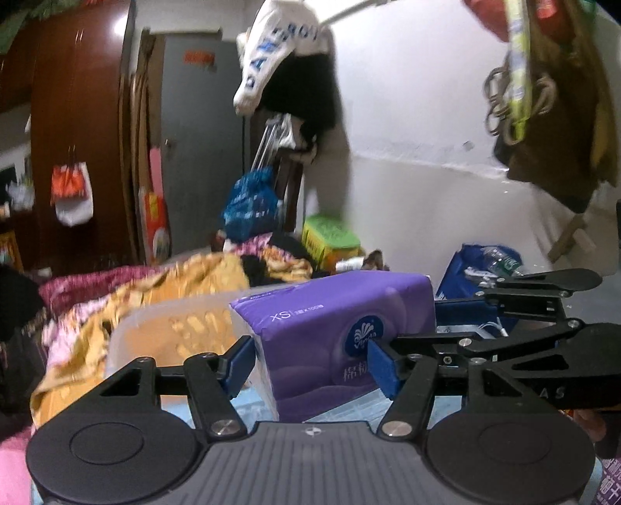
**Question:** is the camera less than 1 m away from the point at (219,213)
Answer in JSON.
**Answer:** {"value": false}

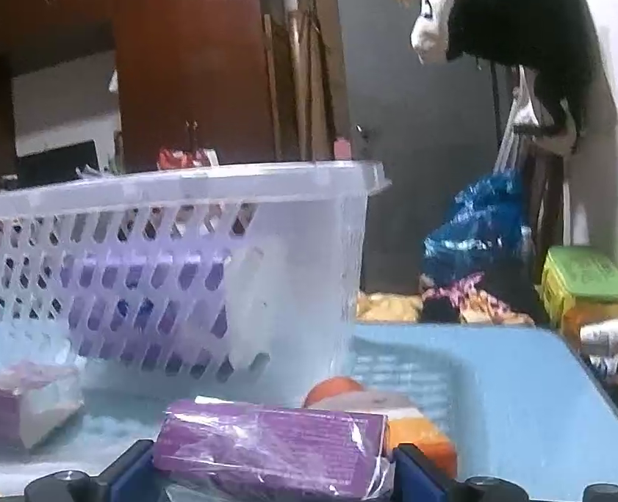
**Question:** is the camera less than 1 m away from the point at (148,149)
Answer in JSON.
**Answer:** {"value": false}

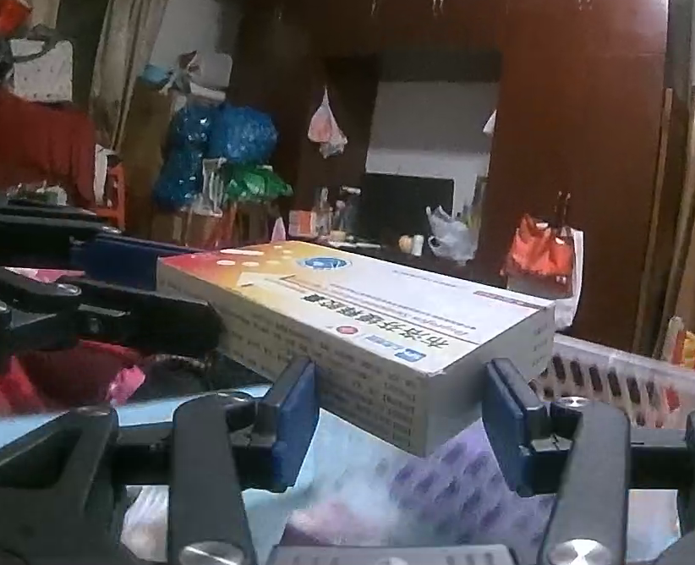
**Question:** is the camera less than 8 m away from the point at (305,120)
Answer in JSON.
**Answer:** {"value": true}

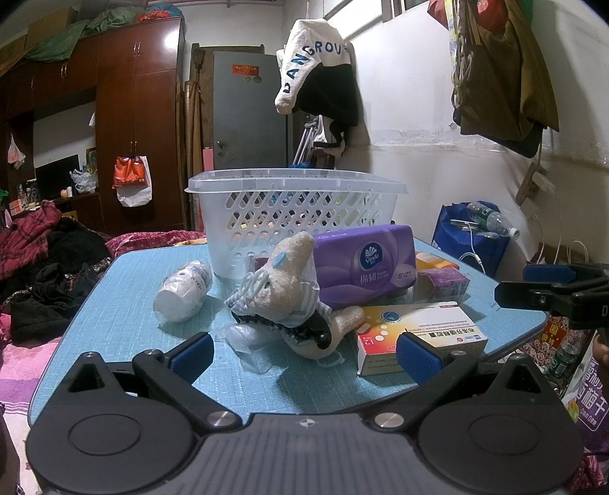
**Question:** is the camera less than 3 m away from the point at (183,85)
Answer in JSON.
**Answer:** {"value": true}

